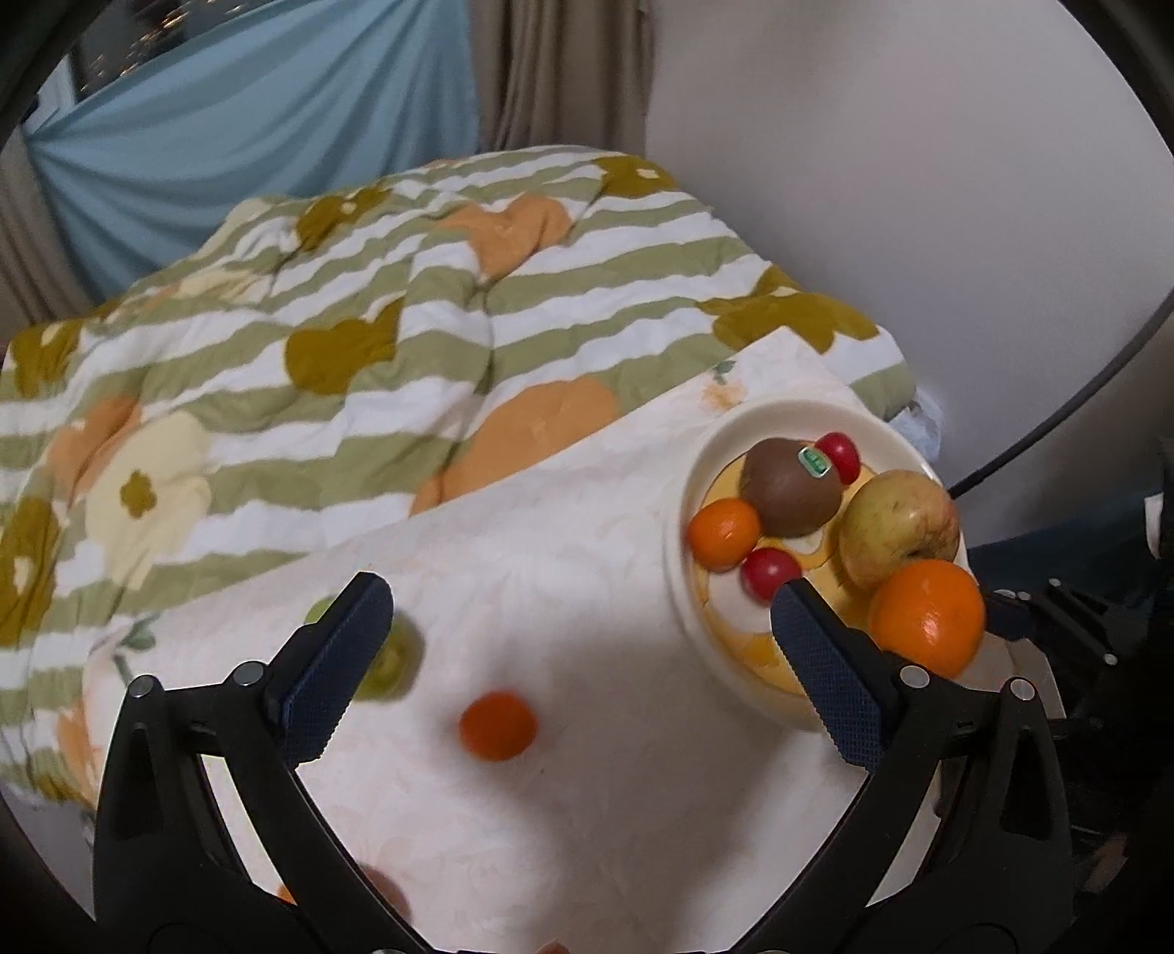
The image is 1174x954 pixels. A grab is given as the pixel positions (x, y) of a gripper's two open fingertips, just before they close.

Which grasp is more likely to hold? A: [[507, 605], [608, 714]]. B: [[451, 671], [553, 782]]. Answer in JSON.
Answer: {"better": "B", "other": "misses"}

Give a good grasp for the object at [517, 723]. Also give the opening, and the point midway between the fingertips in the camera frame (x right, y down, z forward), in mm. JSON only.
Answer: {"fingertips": [[481, 675], [525, 776]], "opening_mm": 55, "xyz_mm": [-38, 129, 180]}

